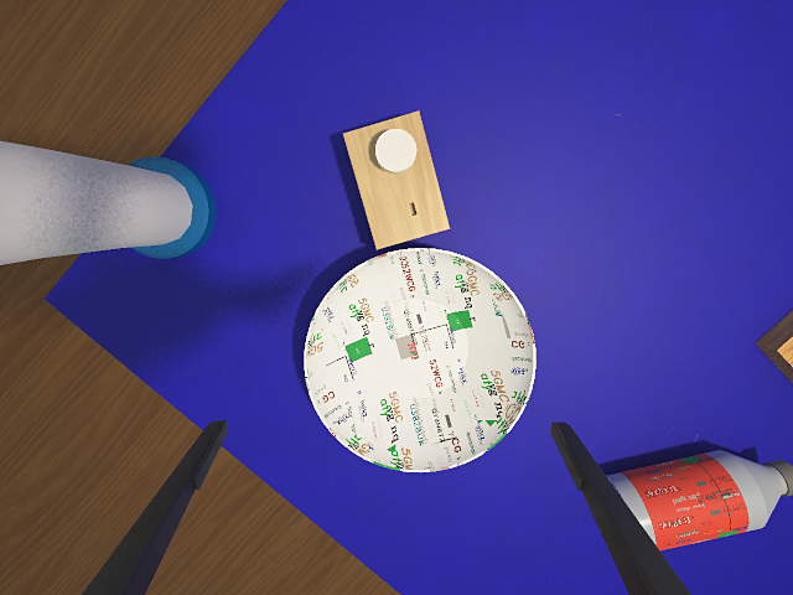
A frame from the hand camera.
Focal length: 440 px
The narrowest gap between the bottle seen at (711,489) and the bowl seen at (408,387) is 120 mm.
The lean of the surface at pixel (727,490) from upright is 51 deg.
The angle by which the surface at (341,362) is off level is 40 deg.
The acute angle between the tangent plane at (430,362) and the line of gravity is 90 deg.
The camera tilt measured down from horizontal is 81 deg.
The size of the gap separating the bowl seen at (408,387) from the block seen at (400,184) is 7 mm.
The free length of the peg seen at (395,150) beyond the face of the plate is 18 mm.
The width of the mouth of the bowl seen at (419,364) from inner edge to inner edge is 195 mm.
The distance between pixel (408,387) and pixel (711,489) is 282 mm.
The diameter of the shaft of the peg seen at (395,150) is 32 mm.
